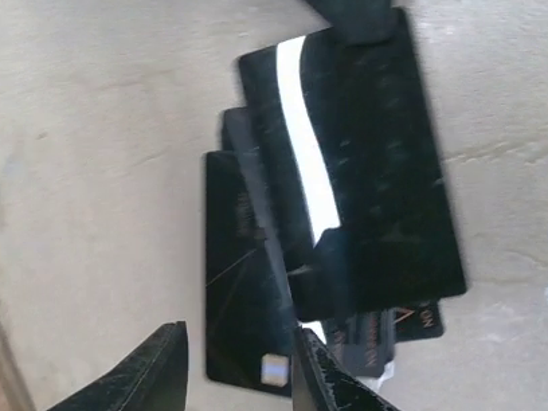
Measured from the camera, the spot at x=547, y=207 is 172 millimeters away.
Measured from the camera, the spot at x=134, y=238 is 221 millimeters away.
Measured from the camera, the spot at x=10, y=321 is 253 millimeters away.
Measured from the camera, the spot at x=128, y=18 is 204 millimeters away.
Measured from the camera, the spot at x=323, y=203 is 180 millimeters away.
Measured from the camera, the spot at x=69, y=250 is 233 millimeters away.
